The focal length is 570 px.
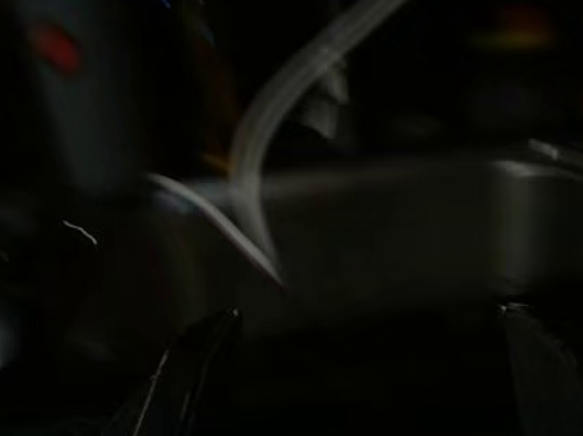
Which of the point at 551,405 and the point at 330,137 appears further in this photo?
the point at 330,137

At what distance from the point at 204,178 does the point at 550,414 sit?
2.071 ft

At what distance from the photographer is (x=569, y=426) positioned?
0.253 feet

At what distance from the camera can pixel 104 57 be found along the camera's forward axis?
1.961 ft

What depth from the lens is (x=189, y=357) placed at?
84 mm

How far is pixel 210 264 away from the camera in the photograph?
2.209ft

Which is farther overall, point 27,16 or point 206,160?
point 206,160

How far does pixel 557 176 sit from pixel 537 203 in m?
0.04

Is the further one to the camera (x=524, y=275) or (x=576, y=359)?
(x=524, y=275)

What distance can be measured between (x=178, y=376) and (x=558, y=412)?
0.06 metres

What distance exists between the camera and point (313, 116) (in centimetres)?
71.8

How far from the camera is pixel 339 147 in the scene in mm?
725

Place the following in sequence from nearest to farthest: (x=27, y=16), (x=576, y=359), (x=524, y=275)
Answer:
(x=576, y=359)
(x=27, y=16)
(x=524, y=275)

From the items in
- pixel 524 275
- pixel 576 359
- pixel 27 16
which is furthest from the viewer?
pixel 524 275

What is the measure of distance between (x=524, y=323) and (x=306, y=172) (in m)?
0.60

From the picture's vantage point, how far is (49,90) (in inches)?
24.17

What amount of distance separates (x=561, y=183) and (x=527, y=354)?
609 millimetres

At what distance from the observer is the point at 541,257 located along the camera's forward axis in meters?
0.66

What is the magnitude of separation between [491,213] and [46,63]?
1.715 ft

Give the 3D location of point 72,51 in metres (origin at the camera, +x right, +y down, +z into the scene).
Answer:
(-0.217, -0.166, 0.589)

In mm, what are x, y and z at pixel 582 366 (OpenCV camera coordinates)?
(42, 21, 78)

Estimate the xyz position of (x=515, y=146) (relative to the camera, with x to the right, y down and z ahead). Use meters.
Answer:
(0.281, -0.091, 0.701)

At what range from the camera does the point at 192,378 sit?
8.0 centimetres
